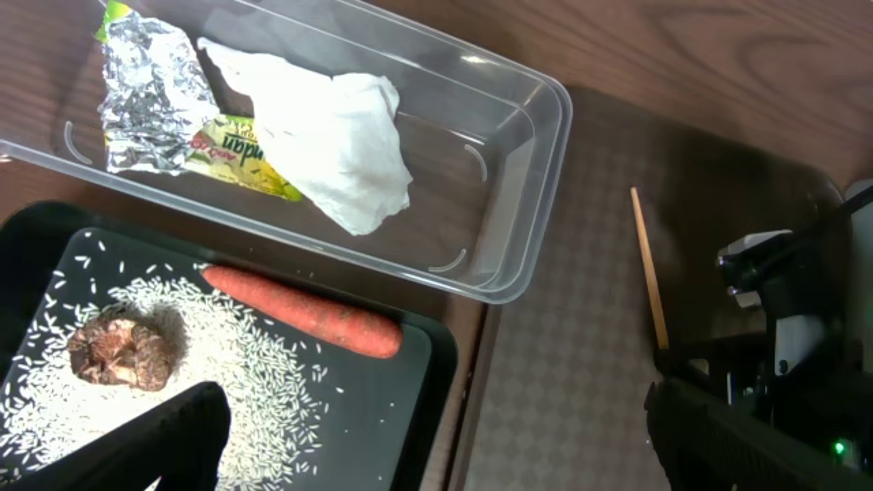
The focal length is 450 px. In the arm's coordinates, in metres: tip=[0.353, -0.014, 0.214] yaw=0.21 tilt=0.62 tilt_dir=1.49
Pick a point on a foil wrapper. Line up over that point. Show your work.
Foil wrapper: at (158, 107)
Spot straight below the gripper: (377, 337)
Offset right in the picture ≈ -0.144 m
Offset up in the picture ≈ 0.146 m
Picture right, in the arm's axes = (cos(yaw), sin(yaw)) = (cos(0.21), sin(0.21)) = (0.978, 0.208)
Picture up, in the arm's axes = (-sin(yaw), cos(yaw)) = (-0.208, 0.978)
Move = offset right · picture right + offset up · picture up = -0.144 · (0.978, 0.208) + 0.146 · (-0.208, 0.978) = (-0.171, 0.113) m
New position = tip + move = (0.353, -0.014) + (-0.171, 0.113) = (0.182, 0.099) m
Length of the move = √((-0.171)² + 0.113²) = 0.205 m
Already lined up (within 0.02 m)? 0.205 ≥ 0.02, so no
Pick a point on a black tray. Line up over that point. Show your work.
Black tray: at (389, 404)
Spot straight below the gripper: (377, 337)
Offset right in the picture ≈ 0.010 m
Offset up in the picture ≈ -0.047 m
Picture right, in the arm's axes = (cos(yaw), sin(yaw)) = (cos(0.21), sin(0.21)) = (0.978, 0.208)
Picture up, in the arm's axes = (-sin(yaw), cos(yaw)) = (-0.208, 0.978)
Move = offset right · picture right + offset up · picture up = 0.010 · (0.978, 0.208) + (-0.047) · (-0.208, 0.978) = (0.020, -0.044) m
New position = tip + move = (0.353, -0.014) + (0.020, -0.044) = (0.373, -0.058) m
Length of the move = √(0.020² + (-0.044)²) = 0.048 m
Already lined up (within 0.02 m)? 0.048 ≥ 0.02, so no
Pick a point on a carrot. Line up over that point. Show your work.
Carrot: at (347, 326)
Spot straight below the gripper: (377, 337)
Offset right in the picture ≈ -0.020 m
Offset up in the picture ≈ 0.007 m
Picture right, in the arm's axes = (cos(yaw), sin(yaw)) = (cos(0.21), sin(0.21)) = (0.978, 0.208)
Picture up, in the arm's axes = (-sin(yaw), cos(yaw)) = (-0.208, 0.978)
Move = offset right · picture right + offset up · picture up = -0.020 · (0.978, 0.208) + 0.007 · (-0.208, 0.978) = (-0.021, 0.003) m
New position = tip + move = (0.353, -0.014) + (-0.021, 0.003) = (0.332, -0.011) m
Length of the move = √((-0.021)² + 0.003²) = 0.021 m
Already lined up (within 0.02 m)? 0.021 ≥ 0.02, so no
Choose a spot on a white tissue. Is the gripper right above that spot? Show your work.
White tissue: at (329, 141)
Spot straight below the gripper: (377, 337)
Offset right in the picture ≈ -0.035 m
Offset up in the picture ≈ 0.127 m
Picture right, in the arm's axes = (cos(yaw), sin(yaw)) = (cos(0.21), sin(0.21)) = (0.978, 0.208)
Picture up, in the arm's axes = (-sin(yaw), cos(yaw)) = (-0.208, 0.978)
Move = offset right · picture right + offset up · picture up = -0.035 · (0.978, 0.208) + 0.127 · (-0.208, 0.978) = (-0.061, 0.117) m
New position = tip + move = (0.353, -0.014) + (-0.061, 0.117) = (0.292, 0.103) m
Length of the move = √((-0.061)² + 0.117²) = 0.132 m
Lined up (within 0.02 m)? 0.132 ≥ 0.02, so no
